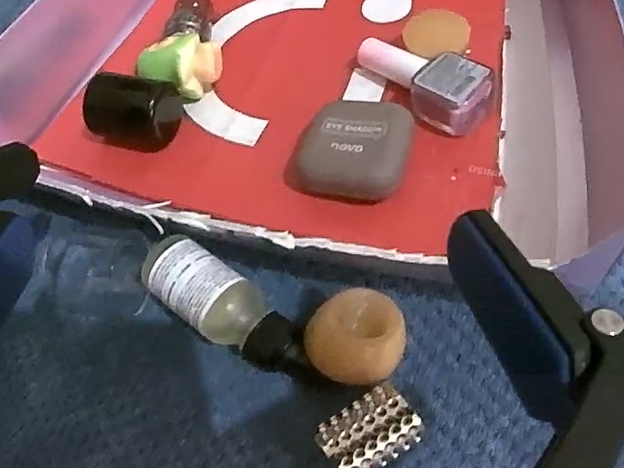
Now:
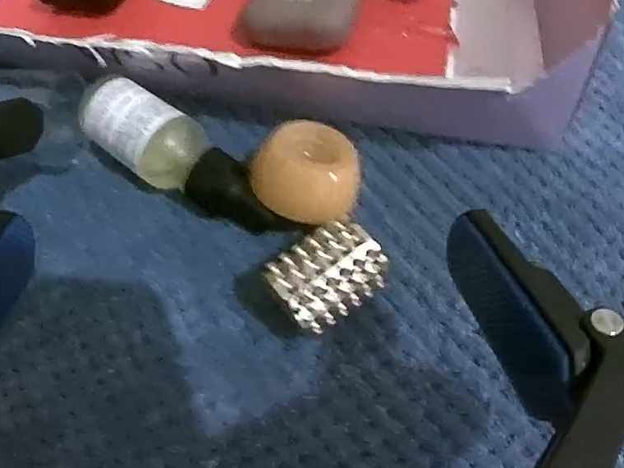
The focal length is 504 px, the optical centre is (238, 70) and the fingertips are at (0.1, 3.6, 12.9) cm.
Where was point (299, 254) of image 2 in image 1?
[344, 416]
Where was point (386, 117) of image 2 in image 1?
[433, 277]
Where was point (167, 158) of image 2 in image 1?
[228, 321]
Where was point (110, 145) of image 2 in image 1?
[173, 306]
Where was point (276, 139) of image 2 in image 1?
[328, 308]
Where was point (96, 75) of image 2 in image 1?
[158, 238]
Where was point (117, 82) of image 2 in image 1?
[178, 245]
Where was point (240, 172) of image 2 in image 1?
[296, 334]
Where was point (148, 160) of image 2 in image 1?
[209, 322]
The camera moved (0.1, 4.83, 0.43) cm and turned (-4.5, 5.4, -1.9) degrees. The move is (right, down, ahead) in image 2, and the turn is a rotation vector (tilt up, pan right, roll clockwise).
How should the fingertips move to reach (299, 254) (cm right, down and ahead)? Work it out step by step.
Match in image 1: (344, 416)
Lens distortion: too large to triangulate
Estimated depth: about 13.2 cm
Right of the camera: about 1.7 cm
Down from the camera: about 5.1 cm
From the fingertips = (right, down, depth) - fingertips = (1.7, 5.1, 13.2) - (0.1, 3.6, 12.9) = (1.6, 1.5, 0.3) cm
Between the fingers? maybe
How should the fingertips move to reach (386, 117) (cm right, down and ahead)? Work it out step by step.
Match in image 1: (433, 277)
Lens distortion: too large to triangulate
Estimated depth: about 17.0 cm
Right of the camera: about 5.2 cm
Down from the camera: about 1.7 cm
From the fingertips = (right, down, depth) - fingertips = (5.2, 1.7, 17.0) - (0.1, 3.6, 12.9) = (5.1, -1.9, 4.1) cm
Between the fingers? no
